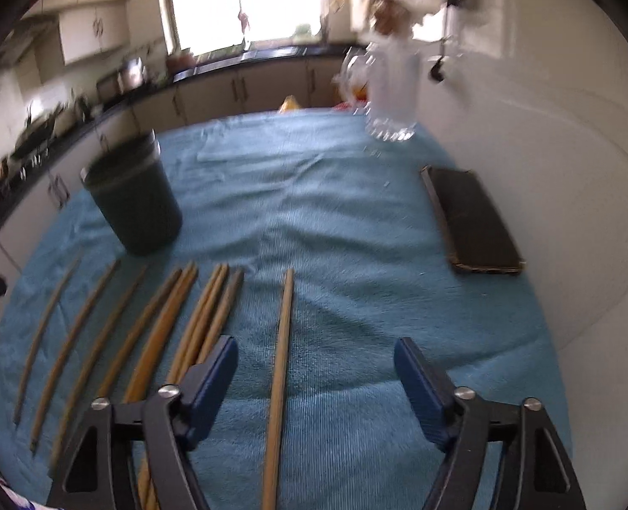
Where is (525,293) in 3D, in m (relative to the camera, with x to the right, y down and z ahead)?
(0.182, 0.030, 0.166)

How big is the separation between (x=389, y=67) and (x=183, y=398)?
409mm

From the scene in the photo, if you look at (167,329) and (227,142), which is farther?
(227,142)

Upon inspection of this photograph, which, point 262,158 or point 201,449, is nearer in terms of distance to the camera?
point 201,449

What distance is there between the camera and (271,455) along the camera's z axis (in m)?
0.107

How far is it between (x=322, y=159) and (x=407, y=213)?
0.134 meters

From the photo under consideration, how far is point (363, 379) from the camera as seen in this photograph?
0.140 meters

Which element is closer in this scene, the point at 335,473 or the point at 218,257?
the point at 335,473

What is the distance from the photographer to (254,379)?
0.468 feet

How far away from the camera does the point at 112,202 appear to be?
0.167m

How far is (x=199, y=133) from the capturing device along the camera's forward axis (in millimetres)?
432

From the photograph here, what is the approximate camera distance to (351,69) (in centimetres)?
33.1

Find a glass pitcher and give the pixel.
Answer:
[394,94]

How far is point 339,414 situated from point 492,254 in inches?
7.11

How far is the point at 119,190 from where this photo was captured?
0.535 ft

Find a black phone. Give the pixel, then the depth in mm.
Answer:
(471,220), 216 mm

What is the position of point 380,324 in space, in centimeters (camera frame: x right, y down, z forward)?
(4.5, 4.6, 16.4)

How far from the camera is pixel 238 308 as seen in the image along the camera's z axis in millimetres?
178

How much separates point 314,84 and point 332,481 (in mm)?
1463
